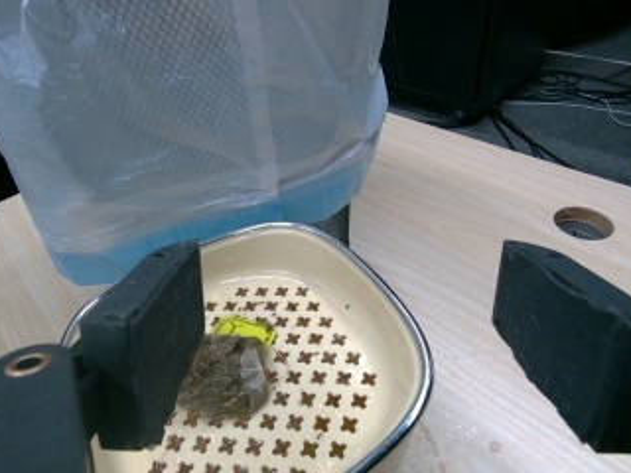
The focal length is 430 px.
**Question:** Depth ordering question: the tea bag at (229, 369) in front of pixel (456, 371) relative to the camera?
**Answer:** Yes

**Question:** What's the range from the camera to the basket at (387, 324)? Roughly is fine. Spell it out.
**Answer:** Seven inches

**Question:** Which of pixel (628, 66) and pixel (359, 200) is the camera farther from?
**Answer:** Pixel (628, 66)

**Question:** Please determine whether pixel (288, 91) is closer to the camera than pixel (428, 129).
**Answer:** Yes

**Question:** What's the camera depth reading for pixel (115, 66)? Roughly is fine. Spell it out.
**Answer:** Seven inches

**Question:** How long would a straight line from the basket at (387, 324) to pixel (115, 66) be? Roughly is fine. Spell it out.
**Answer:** Six inches

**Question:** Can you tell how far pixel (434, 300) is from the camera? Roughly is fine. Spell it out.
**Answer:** Fourteen inches

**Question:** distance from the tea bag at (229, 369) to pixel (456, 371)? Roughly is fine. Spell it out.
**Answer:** Seven inches

